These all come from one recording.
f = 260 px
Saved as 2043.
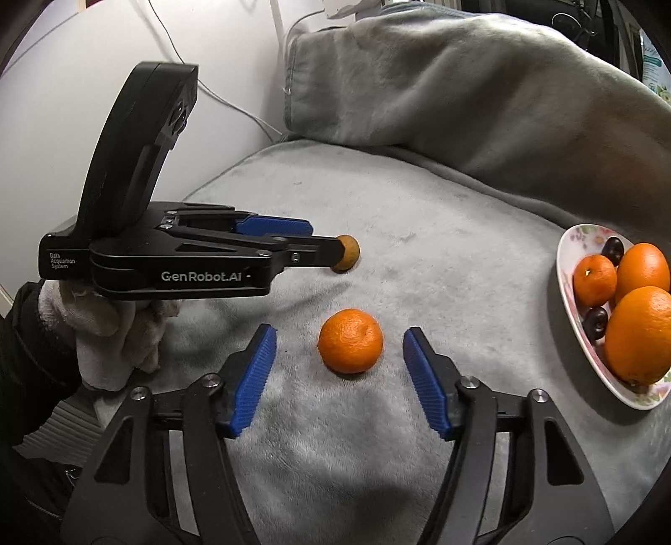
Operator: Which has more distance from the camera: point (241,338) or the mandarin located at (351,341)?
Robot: point (241,338)
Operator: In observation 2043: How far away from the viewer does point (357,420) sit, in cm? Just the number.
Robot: 12.2
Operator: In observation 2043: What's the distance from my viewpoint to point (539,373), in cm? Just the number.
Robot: 11.6
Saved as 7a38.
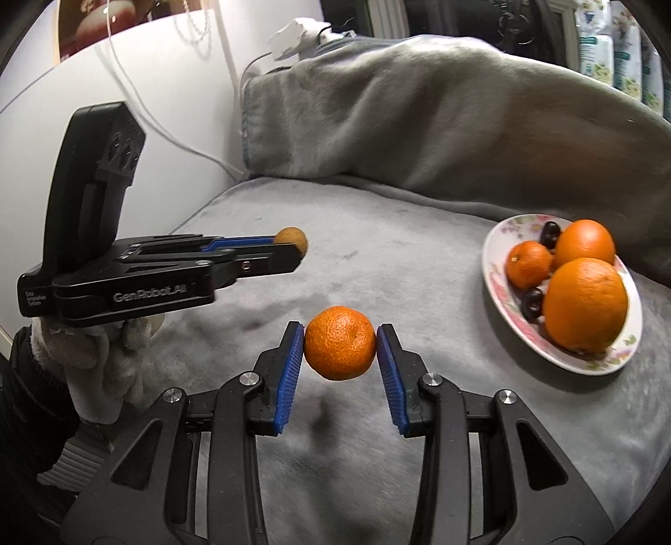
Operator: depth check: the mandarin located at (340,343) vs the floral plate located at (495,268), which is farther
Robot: floral plate
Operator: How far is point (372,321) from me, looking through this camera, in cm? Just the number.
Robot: 19.8
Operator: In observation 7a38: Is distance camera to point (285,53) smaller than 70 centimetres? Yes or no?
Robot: yes
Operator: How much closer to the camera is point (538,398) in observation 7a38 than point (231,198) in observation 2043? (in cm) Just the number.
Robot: 19.3
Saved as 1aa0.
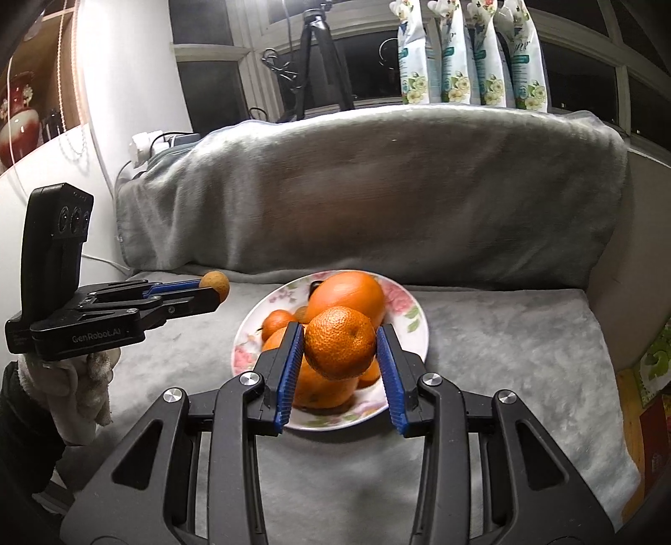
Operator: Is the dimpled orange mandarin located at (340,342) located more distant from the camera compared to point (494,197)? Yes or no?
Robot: no
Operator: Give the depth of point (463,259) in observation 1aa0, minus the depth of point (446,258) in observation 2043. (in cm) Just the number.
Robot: 6.0
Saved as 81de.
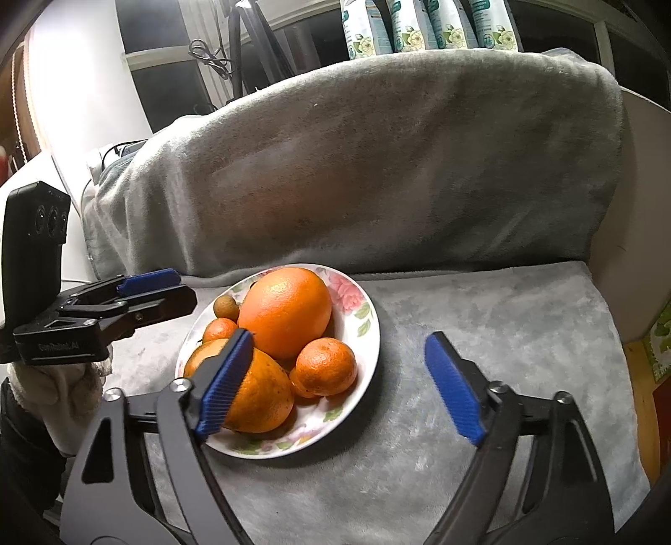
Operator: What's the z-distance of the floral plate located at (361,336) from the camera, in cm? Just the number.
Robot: 17.8
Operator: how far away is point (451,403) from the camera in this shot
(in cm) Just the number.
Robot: 7.8
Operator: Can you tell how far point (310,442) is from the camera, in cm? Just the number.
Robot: 11.9
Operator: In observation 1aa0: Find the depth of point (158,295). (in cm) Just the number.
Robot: 14.9
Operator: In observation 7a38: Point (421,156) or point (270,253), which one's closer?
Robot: point (270,253)
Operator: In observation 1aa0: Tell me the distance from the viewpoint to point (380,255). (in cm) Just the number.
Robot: 29.2
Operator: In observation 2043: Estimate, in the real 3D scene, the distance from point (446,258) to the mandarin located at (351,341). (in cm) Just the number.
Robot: 11.1
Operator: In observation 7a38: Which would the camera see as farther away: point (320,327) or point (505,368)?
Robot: point (505,368)
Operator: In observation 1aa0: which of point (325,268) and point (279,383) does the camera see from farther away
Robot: point (325,268)
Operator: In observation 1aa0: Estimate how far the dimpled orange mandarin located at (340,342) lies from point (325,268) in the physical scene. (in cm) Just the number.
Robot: 21.9
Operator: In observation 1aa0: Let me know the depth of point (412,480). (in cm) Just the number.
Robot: 12.5
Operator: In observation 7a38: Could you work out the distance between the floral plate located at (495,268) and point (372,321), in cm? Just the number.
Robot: 11.0
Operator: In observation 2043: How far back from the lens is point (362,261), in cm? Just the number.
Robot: 20.5
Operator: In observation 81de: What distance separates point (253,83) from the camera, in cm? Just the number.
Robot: 83.9
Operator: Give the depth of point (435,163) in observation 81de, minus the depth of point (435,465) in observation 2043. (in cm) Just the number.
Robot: 7.7
